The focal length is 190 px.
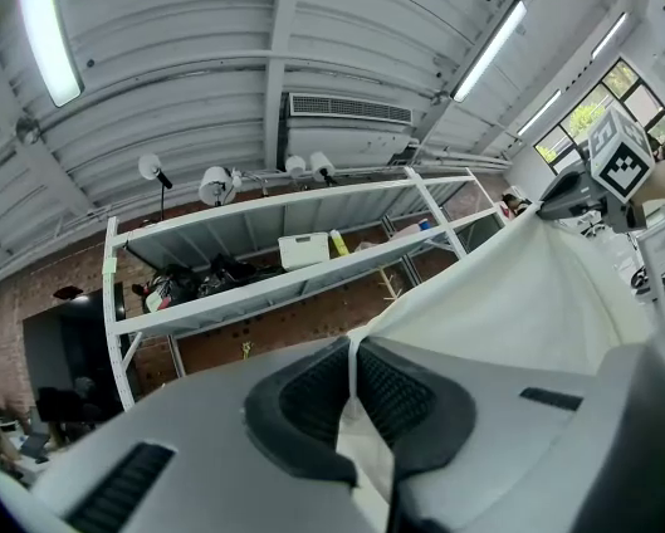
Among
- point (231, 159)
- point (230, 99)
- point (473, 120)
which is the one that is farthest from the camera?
point (473, 120)

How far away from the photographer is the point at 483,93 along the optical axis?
1.461 metres

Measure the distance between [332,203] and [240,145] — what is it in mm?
1143

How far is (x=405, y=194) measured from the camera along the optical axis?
56.32 inches

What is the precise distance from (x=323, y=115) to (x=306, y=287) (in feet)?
4.168

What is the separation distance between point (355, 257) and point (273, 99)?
125.1cm

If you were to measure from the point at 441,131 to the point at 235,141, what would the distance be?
271.7 cm

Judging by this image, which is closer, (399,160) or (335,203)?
(335,203)

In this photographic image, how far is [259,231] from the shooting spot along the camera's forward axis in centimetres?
115.7

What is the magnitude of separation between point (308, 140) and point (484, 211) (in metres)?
1.717

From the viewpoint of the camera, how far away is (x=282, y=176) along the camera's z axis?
159.7 cm

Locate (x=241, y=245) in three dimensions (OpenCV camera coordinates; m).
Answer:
(-0.622, -0.133, 1.242)

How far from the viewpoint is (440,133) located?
6.961 feet

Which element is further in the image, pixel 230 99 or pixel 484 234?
pixel 484 234

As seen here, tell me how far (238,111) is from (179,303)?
1.447 metres

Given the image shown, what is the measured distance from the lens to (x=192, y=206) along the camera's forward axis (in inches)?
56.44

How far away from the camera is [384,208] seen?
154.8cm

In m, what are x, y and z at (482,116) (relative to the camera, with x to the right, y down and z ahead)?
(2.322, -2.327, 1.869)

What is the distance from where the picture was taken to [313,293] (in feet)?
4.570

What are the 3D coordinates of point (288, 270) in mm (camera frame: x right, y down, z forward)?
(-207, 22, 889)

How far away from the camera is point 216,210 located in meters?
0.814

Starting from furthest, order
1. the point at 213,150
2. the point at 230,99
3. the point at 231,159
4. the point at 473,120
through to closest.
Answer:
the point at 473,120
the point at 231,159
the point at 213,150
the point at 230,99

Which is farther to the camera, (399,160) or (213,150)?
(399,160)
